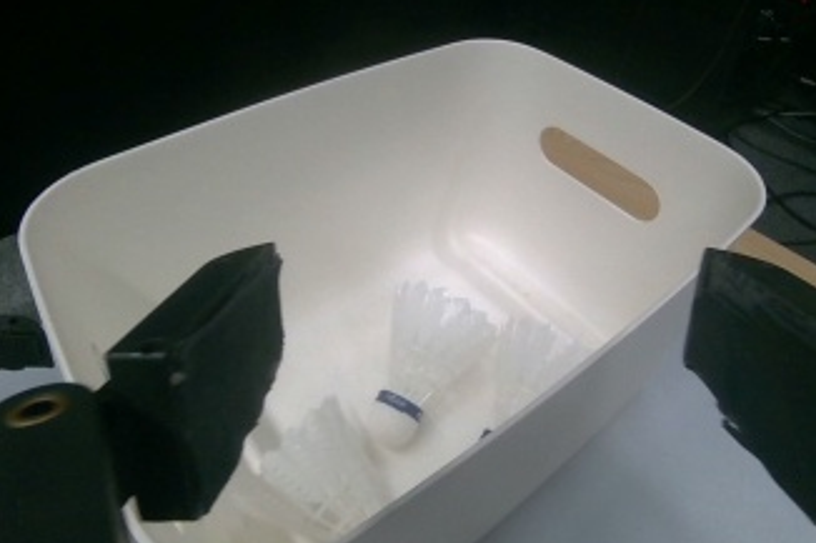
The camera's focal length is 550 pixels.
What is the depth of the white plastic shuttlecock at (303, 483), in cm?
26.3
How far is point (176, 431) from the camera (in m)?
0.06
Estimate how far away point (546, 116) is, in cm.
31.4
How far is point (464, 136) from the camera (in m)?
0.34
